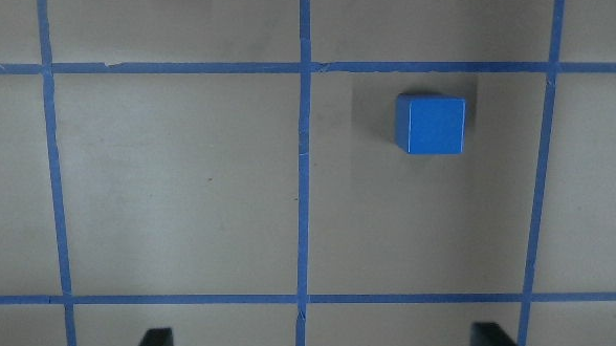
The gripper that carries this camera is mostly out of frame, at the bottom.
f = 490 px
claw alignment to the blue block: right: 11.3 cm; up: 6.7 cm
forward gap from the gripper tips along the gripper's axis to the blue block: 27.3 cm
